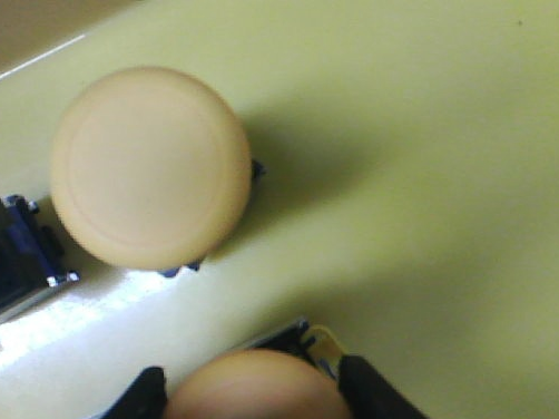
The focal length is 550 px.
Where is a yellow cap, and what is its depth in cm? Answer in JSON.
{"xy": [151, 158], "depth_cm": 10.2}
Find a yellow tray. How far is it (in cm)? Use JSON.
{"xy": [425, 217], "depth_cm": 17.6}
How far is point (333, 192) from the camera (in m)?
0.18
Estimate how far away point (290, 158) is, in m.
0.18
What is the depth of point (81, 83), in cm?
17.9
